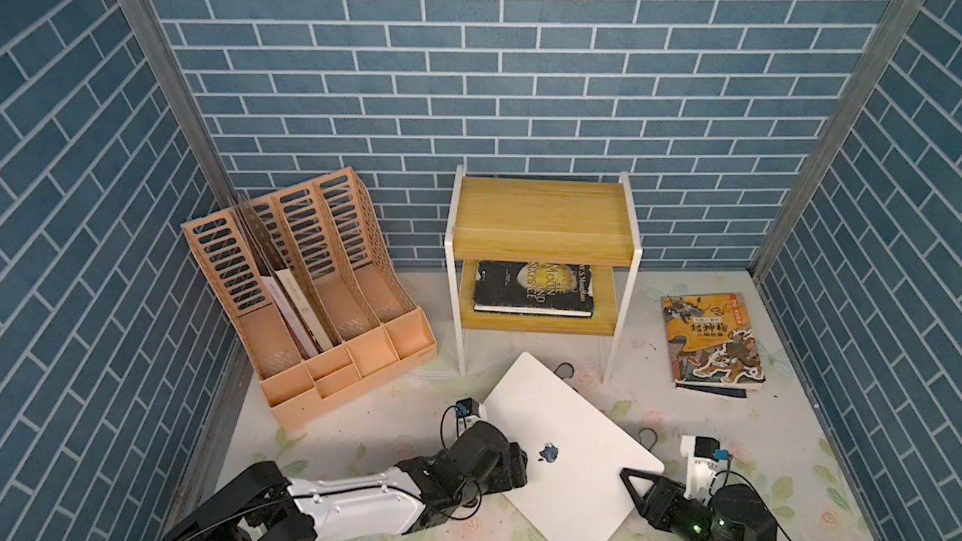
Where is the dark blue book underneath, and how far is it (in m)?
(716, 390), 1.024 m
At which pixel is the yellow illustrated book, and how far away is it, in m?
(711, 339), 1.085 m
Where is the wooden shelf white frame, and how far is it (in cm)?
(592, 223), 84.2 cm
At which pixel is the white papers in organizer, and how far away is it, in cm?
(309, 334), 93.0 cm
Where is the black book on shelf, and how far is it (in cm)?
(500, 287), 96.1 cm
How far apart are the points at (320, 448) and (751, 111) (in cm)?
101.1
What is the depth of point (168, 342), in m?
0.910
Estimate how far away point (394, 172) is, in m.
1.063
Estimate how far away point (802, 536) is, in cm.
85.1
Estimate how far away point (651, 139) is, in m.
1.008
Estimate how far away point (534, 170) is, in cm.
105.8
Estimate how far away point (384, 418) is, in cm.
100.0
